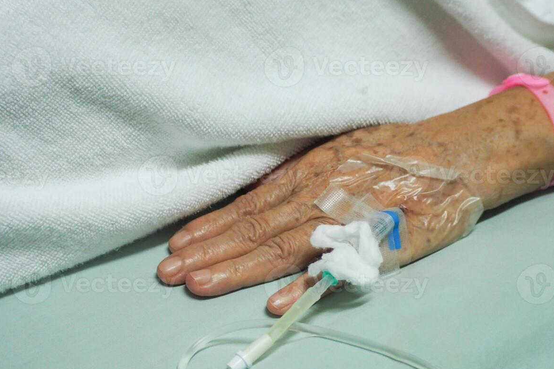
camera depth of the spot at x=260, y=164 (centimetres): 39.5
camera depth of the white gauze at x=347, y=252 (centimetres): 32.6
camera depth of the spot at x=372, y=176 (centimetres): 38.4
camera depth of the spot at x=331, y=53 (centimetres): 40.4
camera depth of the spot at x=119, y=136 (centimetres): 36.8
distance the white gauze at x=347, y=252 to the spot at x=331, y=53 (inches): 5.1
